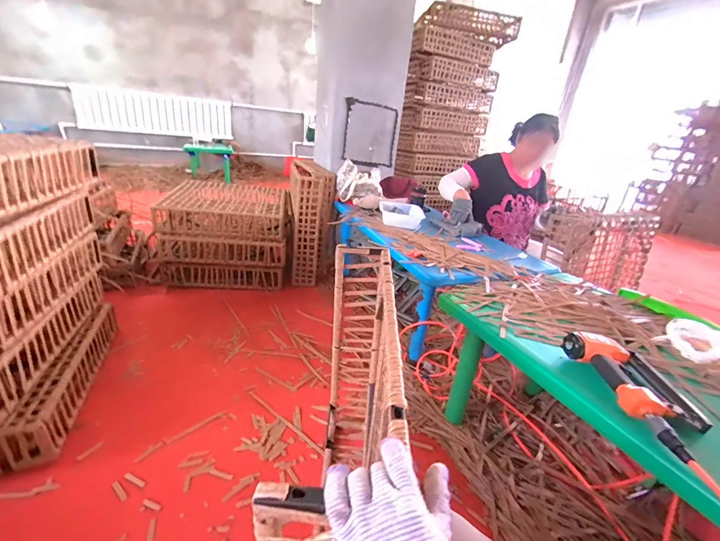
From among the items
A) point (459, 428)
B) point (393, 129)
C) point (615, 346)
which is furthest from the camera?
point (393, 129)

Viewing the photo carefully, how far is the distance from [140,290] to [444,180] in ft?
5.320

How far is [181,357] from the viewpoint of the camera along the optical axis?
1305mm

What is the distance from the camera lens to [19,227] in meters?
0.793

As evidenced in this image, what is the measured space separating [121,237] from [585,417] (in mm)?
2282

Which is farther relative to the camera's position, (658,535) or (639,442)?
(658,535)

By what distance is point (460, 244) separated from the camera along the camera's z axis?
1.376 m

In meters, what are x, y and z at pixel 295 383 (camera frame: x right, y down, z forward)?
(-0.247, 0.432, 1.256)

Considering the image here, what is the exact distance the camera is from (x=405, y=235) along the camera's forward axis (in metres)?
1.399

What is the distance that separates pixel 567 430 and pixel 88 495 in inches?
54.92

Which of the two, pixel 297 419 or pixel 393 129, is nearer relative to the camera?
pixel 297 419

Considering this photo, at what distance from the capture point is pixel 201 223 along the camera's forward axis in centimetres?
168.3

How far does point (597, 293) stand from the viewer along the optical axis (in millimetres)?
1021

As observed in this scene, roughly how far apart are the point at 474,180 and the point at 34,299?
1.763 meters

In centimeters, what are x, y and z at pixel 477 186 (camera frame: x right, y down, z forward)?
(61.5, -43.9, 171.6)

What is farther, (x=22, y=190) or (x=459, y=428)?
(x=459, y=428)

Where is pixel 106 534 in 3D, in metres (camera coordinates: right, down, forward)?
(-0.571, 0.594, 0.743)

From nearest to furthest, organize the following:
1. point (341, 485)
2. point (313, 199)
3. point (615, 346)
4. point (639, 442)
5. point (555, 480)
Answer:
point (341, 485), point (639, 442), point (615, 346), point (555, 480), point (313, 199)

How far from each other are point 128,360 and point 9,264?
66.1 cm

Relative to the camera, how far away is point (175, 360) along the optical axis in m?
1.284

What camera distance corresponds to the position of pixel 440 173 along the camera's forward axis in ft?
8.120

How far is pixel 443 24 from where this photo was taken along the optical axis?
86.11 inches

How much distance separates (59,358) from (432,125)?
7.810 feet
